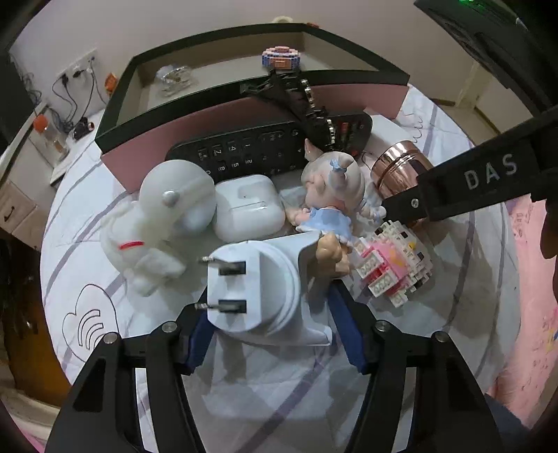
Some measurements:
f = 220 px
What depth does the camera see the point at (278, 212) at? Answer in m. approx. 0.121 m
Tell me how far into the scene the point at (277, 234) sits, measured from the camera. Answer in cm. approx. 12.7 cm
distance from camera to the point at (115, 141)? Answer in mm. approx. 104 mm
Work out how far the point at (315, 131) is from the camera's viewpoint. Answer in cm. approx. 11.3 cm
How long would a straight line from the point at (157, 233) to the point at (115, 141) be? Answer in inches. approx. 3.0 in
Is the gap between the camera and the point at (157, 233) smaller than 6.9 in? yes
